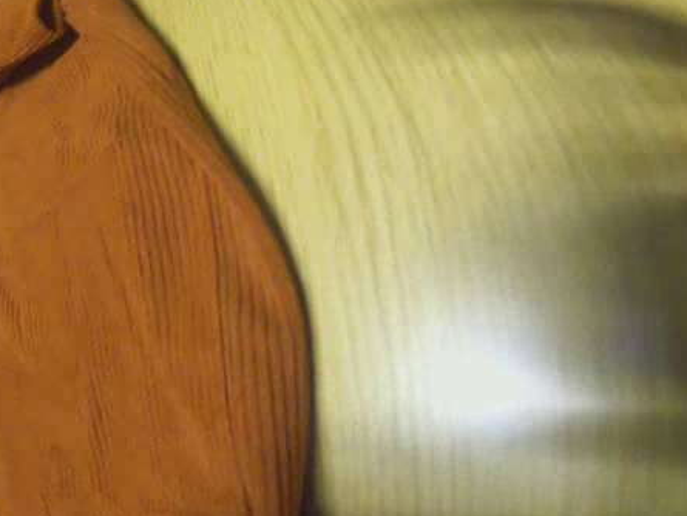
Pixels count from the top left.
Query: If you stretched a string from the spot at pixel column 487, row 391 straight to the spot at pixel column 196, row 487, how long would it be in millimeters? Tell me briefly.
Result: Somewhere around 92 mm.
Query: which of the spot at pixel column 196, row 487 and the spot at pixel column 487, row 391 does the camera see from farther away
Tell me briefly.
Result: That's the spot at pixel column 196, row 487.
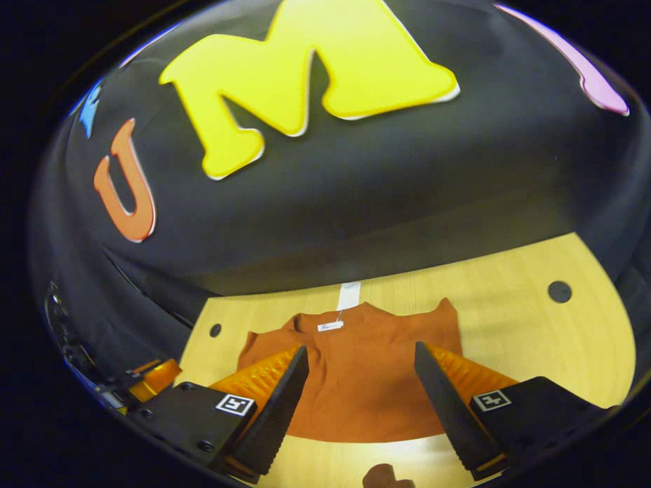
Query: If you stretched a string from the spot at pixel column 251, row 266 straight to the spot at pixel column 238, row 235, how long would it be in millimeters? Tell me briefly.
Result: Somewhere around 99 mm.
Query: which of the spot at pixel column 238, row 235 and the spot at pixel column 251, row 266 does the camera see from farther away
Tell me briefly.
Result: That's the spot at pixel column 251, row 266.
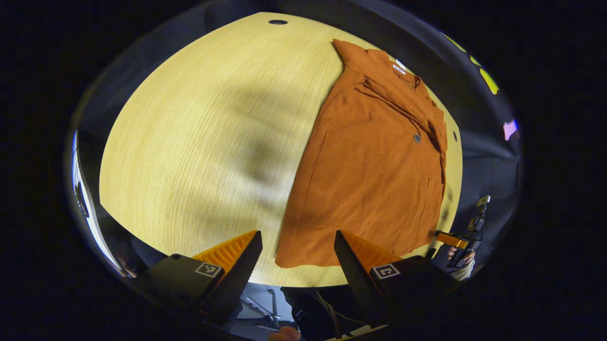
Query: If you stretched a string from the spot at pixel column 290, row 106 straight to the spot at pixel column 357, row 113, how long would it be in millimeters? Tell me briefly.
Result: Somewhere around 124 mm.
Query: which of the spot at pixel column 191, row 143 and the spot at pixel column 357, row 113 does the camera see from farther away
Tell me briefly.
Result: That's the spot at pixel column 357, row 113.
